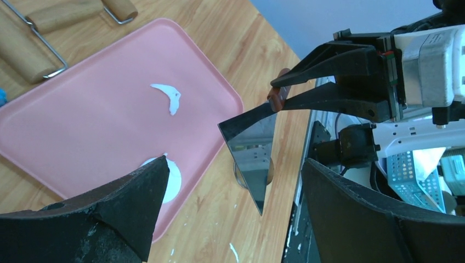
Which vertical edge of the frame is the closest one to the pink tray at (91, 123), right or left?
left
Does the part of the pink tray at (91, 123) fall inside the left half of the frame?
yes
